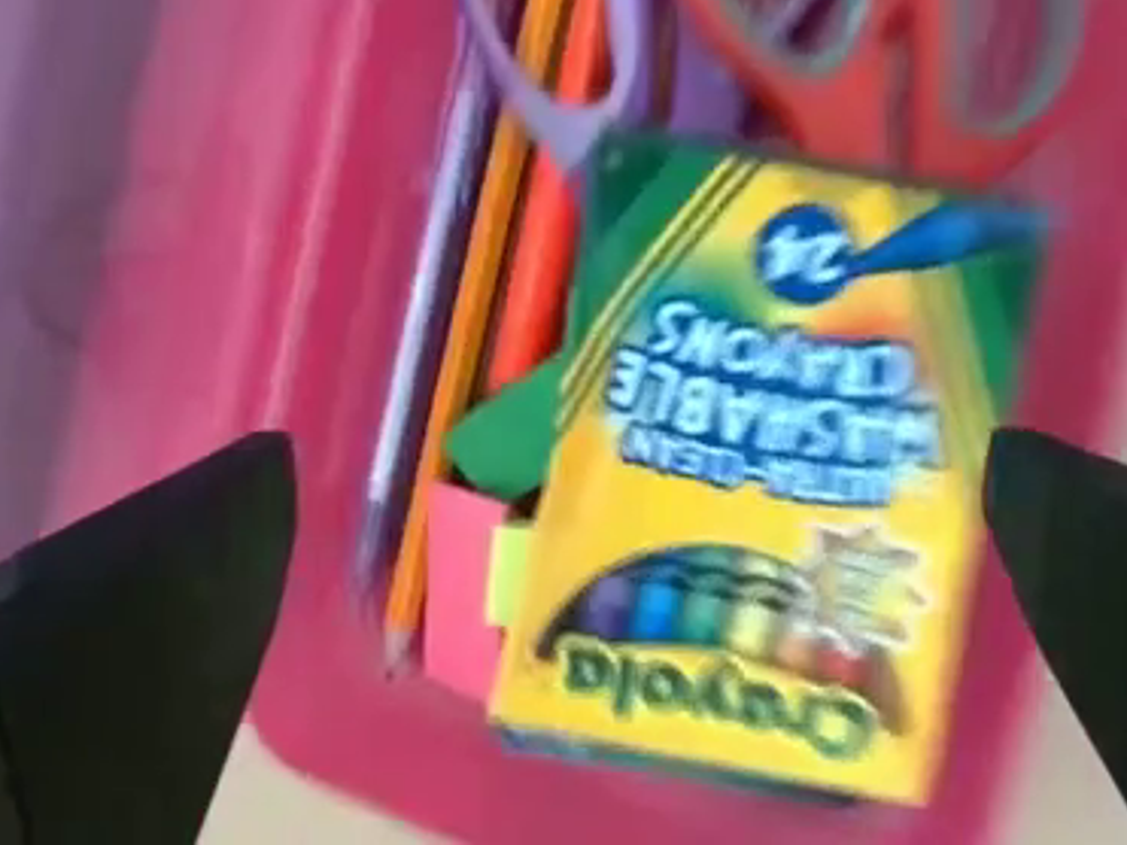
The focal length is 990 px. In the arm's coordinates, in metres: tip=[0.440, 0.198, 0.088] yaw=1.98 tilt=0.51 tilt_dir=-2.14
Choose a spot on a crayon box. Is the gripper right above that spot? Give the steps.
Crayon box: at (779, 481)
Going straight down, the gripper lands at: (710, 448)
Offset right in the image ≈ 0.010 m
Offset up in the image ≈ -0.005 m
Image right, in the arm's axes = (cos(yaw), sin(yaw)) = (cos(1.98), sin(1.98)) = (-0.398, 0.917)
Image up, in the arm's axes = (-sin(yaw), cos(yaw)) = (-0.917, -0.398)
Move = offset right · image right + offset up · image up = 0.010 · (-0.398, 0.917) + (-0.005) · (-0.917, -0.398) = (0.001, 0.011) m
Goal = tip + move = (0.440, 0.198) + (0.001, 0.011) = (0.441, 0.209) m
Distance to move = √(0.001² + 0.011²) = 0.011 m
Lined up (within 0.02 m)? 0.011 < 0.02, so yes
